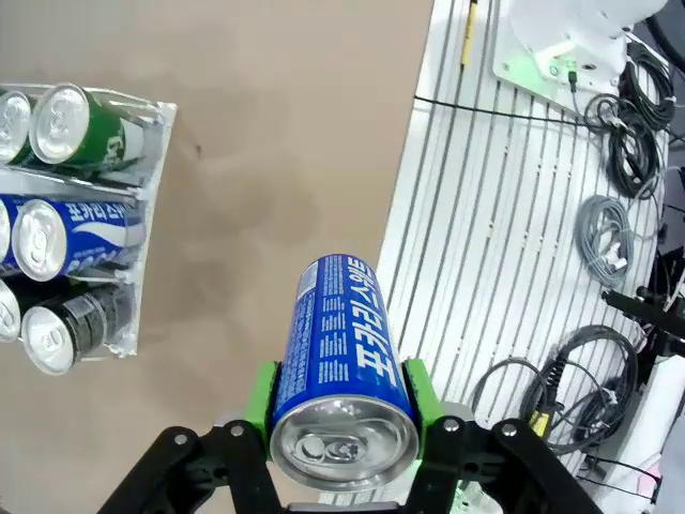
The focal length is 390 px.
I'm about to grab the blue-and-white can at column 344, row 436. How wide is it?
0.042 m
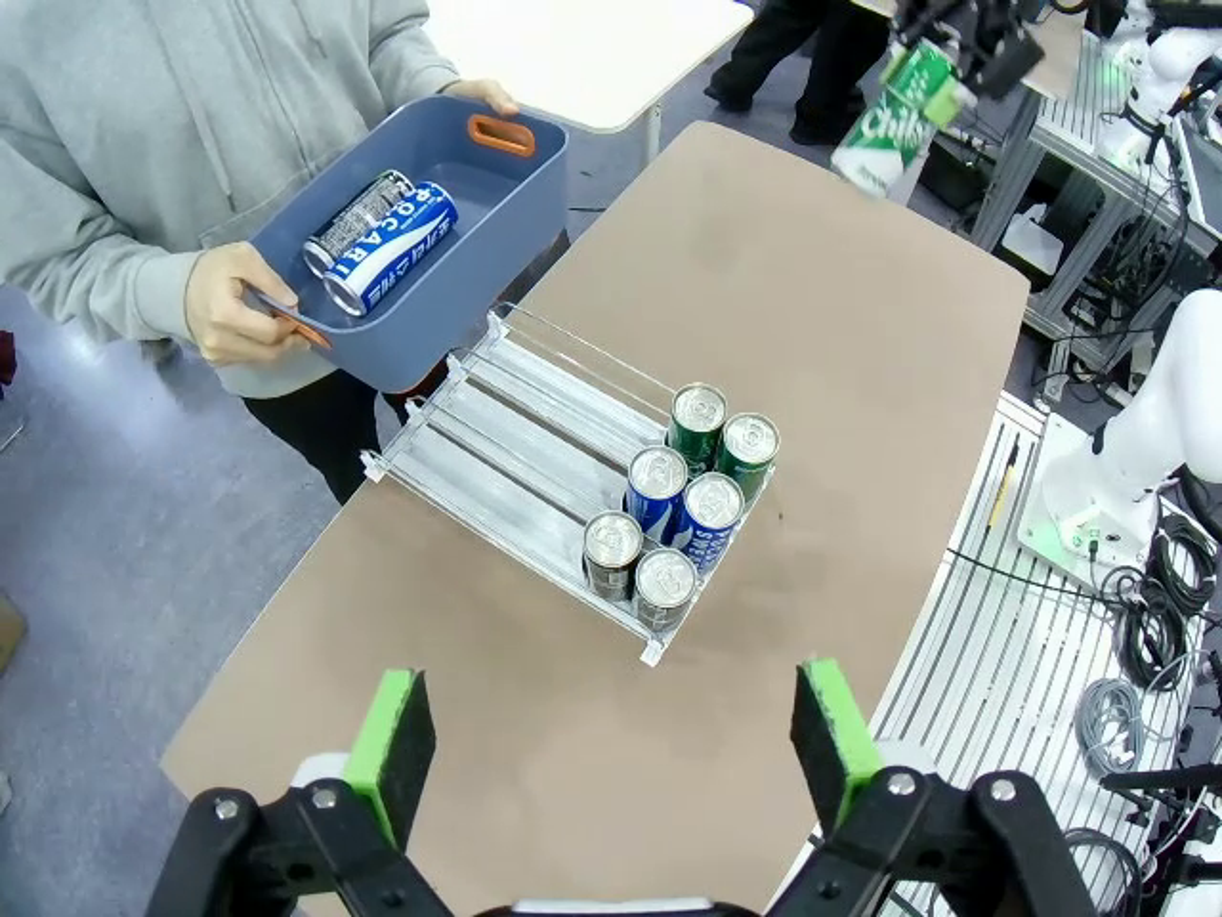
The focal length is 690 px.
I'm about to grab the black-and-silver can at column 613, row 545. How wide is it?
0.047 m
